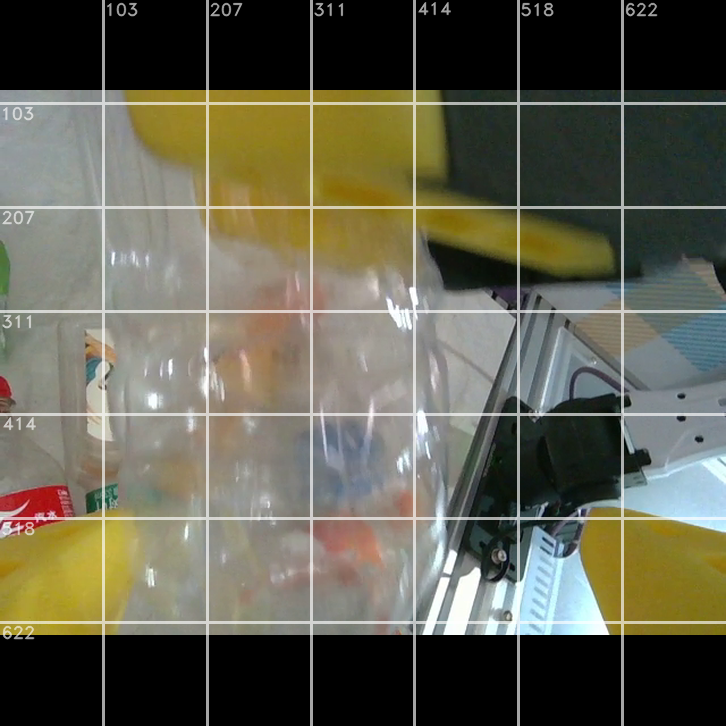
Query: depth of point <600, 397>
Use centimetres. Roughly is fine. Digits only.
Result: 38
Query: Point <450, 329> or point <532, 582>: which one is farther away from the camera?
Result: point <450, 329>
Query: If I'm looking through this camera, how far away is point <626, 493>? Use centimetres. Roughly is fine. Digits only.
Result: 56
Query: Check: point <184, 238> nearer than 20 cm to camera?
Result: No
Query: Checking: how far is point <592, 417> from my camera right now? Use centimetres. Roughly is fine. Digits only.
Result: 37
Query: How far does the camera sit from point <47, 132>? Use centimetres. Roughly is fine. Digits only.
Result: 40
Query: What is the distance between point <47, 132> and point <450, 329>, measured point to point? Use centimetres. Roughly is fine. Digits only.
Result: 45
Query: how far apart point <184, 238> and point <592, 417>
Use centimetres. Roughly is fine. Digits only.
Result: 39
